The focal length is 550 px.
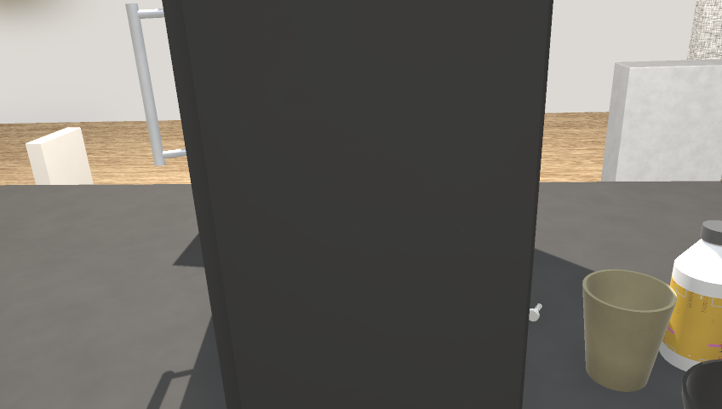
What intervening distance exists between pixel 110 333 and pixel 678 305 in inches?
24.11

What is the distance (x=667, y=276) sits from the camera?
28.25 inches

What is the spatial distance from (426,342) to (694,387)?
25.1 cm

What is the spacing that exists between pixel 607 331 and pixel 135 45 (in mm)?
516

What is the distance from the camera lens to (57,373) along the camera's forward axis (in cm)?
58.1

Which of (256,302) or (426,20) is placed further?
(256,302)

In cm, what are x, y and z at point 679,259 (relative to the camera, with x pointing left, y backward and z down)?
(-30.9, -53.8, 5.3)

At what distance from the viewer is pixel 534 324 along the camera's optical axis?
629 mm

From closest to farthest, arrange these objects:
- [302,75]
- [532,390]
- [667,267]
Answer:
[302,75] → [532,390] → [667,267]

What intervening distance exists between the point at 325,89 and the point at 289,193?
3.00 inches

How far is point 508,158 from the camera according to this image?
1.150 ft

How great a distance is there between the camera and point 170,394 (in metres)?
0.543

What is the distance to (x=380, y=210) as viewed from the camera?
1.230 feet

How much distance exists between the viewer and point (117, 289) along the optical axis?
747mm

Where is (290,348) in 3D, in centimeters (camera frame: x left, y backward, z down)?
(5.4, -42.6, 11.0)

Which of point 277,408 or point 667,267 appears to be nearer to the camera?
point 277,408

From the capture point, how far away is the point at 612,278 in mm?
547
